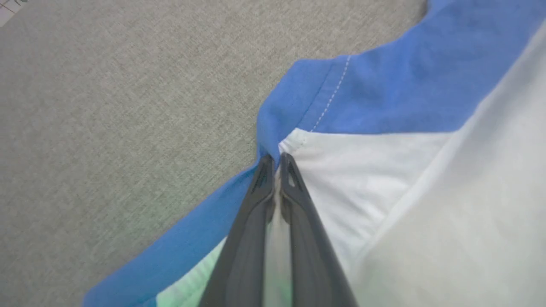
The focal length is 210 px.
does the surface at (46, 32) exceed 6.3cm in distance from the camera yes
